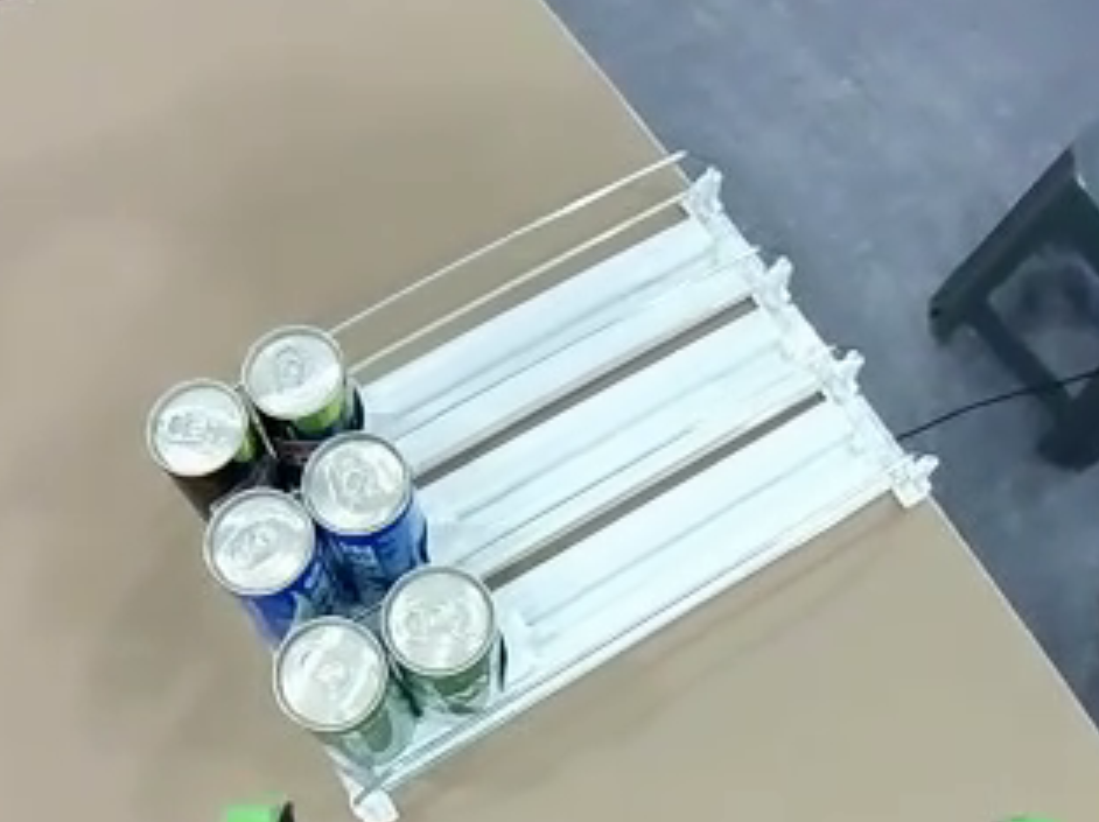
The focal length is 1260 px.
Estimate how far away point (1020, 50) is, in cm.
199.4
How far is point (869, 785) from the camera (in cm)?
68.2
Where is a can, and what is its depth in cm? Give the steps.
Location: (435, 620)
Edge pixels: (383, 640), (502, 640)
Size in the image = 502 − 383 = 119 px
Real size ≈ 5.3 cm
Distance = focal length × real size / size in the image = 1260 × 5.3 / 119 = 56.1 cm
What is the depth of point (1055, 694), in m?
0.71
